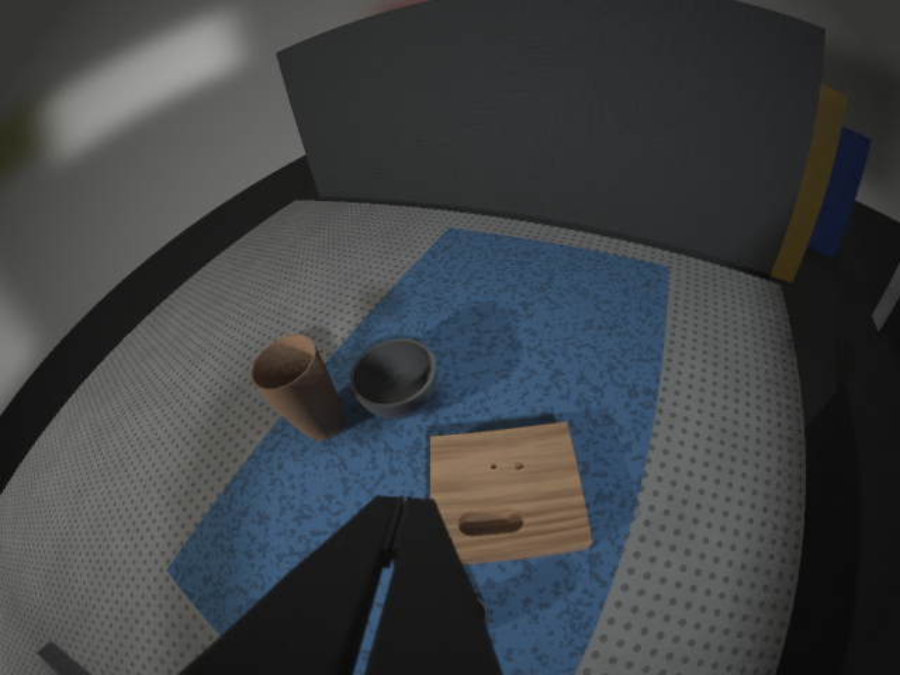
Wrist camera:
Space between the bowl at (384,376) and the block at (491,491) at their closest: 2.9 centimeters
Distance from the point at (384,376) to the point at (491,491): 16.7 centimeters
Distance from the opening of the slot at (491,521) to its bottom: 1.6 centimeters
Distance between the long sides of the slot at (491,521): 2.0 centimeters
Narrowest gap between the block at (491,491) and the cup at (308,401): 9.4 centimeters
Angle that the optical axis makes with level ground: 44°
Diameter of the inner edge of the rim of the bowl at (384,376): 7.4 centimeters
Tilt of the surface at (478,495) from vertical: 90°
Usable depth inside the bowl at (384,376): 3.6 centimeters
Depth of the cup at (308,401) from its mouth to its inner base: 9.2 centimeters
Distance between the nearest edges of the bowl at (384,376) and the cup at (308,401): 1.6 centimeters
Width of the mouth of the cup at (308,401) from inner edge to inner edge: 5.9 centimeters
